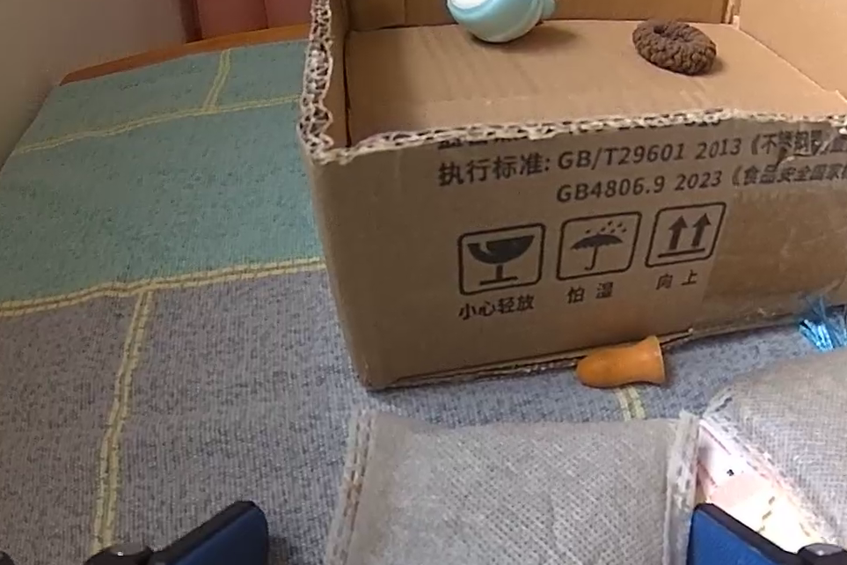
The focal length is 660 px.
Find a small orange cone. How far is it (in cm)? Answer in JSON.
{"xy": [622, 363], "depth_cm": 17.7}
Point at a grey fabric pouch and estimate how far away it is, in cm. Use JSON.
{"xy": [503, 546], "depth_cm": 13.6}
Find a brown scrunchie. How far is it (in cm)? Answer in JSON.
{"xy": [675, 45], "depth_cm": 29.1}
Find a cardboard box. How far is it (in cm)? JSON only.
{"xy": [661, 230], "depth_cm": 15.5}
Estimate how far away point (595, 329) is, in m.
0.178
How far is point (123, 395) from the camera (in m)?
0.178
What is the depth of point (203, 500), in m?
0.158
